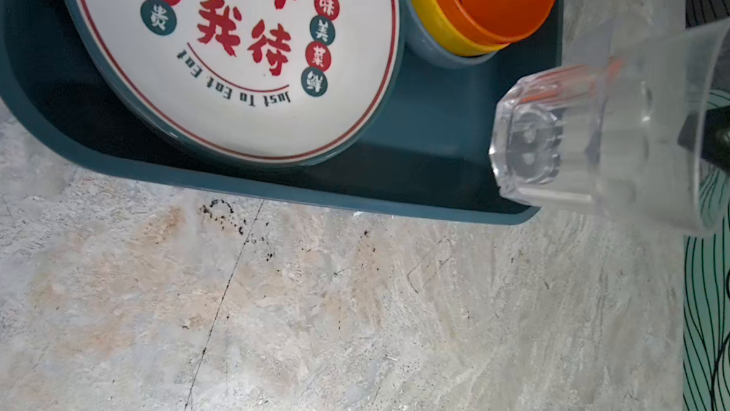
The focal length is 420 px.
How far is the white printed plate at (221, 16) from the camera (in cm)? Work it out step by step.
Physical size ≈ 19.0 cm
Opposite edges: (73, 16), (397, 16)
Size in the image = 397 - 73 = 324 px
Distance from the camera = focal length · physical size / size in the image = 420 · 19.0 / 324 = 24.6 cm
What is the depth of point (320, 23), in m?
0.273
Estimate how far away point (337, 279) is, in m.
0.317
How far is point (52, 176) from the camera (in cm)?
23.0
